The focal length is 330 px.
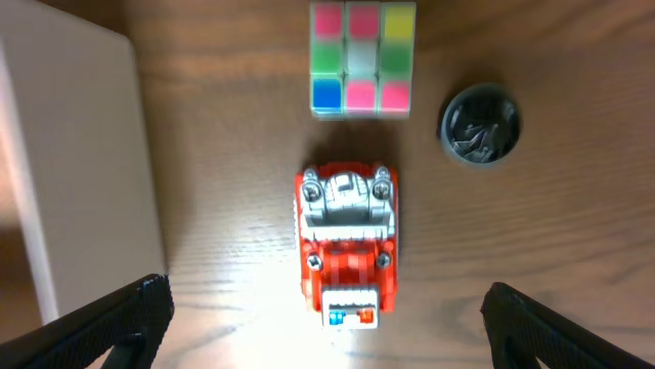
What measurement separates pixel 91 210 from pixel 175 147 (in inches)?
2.93

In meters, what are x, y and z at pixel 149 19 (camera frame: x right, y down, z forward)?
(-0.123, -0.115, 0.233)

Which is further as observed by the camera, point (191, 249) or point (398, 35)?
point (191, 249)

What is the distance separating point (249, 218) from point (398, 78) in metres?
0.15

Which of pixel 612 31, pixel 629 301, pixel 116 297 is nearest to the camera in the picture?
pixel 116 297

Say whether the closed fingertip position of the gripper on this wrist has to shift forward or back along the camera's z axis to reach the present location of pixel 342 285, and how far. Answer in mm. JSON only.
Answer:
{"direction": "forward", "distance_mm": 79}

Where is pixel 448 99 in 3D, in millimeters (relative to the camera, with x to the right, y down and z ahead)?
(87, -58, 231)

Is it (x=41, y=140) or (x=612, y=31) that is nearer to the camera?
(x=41, y=140)

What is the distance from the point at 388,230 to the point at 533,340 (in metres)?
0.11

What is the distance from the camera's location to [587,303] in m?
0.25

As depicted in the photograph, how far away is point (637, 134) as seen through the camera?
0.23 meters

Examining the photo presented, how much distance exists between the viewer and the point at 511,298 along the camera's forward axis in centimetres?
8.1

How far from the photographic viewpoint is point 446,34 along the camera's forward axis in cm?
22.4

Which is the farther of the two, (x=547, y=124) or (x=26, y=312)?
(x=26, y=312)

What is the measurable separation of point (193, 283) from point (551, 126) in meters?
0.29

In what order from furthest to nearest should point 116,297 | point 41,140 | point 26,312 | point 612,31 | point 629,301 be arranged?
point 26,312 > point 629,301 > point 612,31 > point 41,140 > point 116,297

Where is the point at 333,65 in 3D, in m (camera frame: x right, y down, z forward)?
(0.005, -0.063, 0.178)

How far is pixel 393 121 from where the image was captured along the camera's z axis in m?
0.24

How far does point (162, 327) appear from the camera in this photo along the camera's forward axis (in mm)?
94

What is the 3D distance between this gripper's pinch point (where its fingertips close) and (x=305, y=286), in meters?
0.11

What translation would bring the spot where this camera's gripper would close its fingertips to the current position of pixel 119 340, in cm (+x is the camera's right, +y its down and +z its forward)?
(-4.7, 0.1, -1.9)

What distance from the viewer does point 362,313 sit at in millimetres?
168

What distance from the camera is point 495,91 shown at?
8.15 inches

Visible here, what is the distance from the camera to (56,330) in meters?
0.07

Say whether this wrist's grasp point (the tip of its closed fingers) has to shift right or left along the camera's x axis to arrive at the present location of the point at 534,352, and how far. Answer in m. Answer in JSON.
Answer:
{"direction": "right", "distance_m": 0.047}

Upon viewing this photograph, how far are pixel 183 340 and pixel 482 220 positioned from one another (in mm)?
257

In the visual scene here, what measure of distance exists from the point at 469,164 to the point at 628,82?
124 mm
